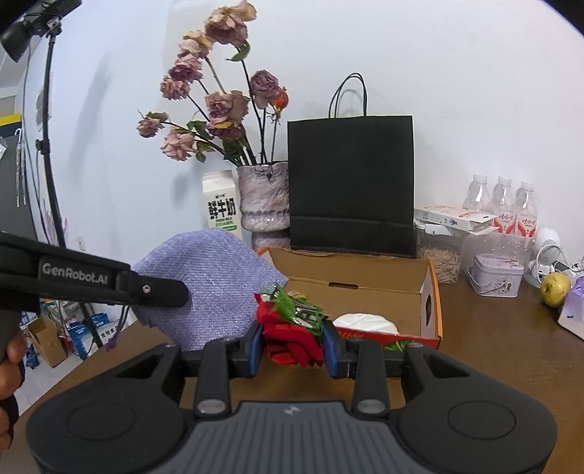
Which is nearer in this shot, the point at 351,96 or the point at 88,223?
the point at 351,96

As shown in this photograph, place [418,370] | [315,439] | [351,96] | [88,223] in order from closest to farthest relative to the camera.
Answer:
[315,439] → [418,370] → [351,96] → [88,223]

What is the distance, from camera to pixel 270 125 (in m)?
0.603

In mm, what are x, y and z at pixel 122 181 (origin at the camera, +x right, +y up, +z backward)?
(-683, 328, -897)

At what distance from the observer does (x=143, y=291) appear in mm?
141

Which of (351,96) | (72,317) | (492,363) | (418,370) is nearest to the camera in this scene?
(418,370)

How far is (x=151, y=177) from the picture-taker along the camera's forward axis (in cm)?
82.7

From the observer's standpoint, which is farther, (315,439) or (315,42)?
(315,42)

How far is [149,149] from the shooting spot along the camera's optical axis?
0.788 m

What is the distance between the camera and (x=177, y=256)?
179 millimetres

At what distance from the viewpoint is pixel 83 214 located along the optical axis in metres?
1.115

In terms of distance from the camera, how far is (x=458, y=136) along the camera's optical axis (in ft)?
1.504

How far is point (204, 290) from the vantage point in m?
0.186

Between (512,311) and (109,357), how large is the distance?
70.7 centimetres

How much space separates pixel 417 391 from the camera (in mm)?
65

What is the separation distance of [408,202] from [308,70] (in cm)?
39.0

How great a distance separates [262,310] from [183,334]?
0.266ft

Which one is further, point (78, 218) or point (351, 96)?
point (78, 218)

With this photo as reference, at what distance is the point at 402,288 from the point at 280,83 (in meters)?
0.544

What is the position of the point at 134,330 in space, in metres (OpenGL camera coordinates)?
(-0.288, -0.122, -0.424)

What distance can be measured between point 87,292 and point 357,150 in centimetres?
47.6

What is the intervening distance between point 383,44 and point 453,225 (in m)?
0.426

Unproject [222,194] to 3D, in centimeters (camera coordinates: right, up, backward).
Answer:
(-15.0, 14.7, -56.1)
